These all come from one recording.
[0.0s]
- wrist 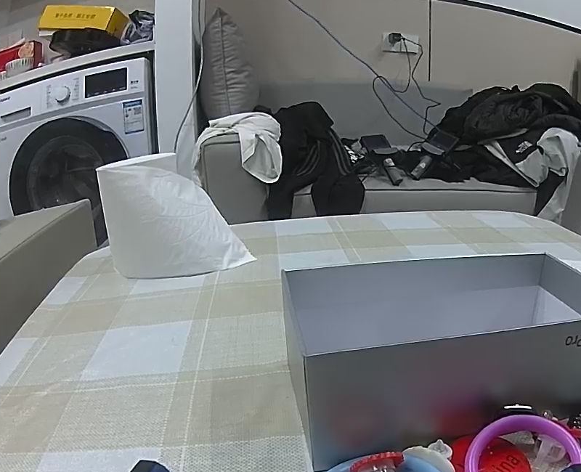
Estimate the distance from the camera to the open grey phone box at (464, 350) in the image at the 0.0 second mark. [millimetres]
173 mm

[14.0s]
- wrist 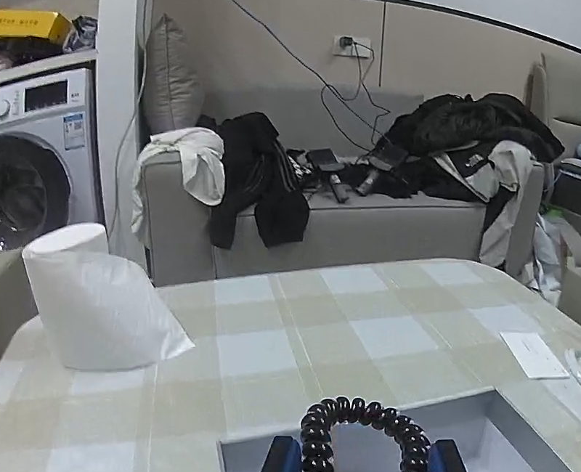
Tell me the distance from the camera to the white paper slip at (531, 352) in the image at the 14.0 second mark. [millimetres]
406 mm

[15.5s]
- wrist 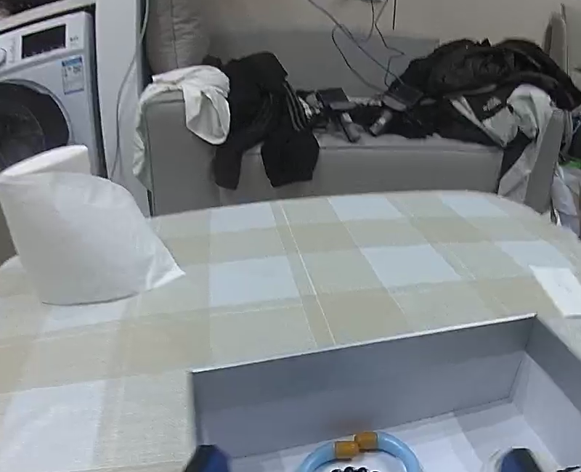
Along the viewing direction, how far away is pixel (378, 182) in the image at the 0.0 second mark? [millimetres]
1387 mm

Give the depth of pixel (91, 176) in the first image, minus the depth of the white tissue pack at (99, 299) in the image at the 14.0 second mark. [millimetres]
1032 mm

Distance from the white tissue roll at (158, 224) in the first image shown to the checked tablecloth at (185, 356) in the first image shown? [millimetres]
186 mm

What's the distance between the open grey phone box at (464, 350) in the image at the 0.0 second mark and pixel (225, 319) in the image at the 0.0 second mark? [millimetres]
214 mm

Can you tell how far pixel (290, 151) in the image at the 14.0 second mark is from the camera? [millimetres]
1662 mm

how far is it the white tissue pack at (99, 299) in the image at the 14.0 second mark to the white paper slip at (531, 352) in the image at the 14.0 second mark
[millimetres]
437 mm

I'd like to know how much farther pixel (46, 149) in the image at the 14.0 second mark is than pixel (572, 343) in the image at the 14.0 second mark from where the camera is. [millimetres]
790 mm

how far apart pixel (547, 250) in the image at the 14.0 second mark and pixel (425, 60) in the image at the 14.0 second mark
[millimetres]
1053 mm

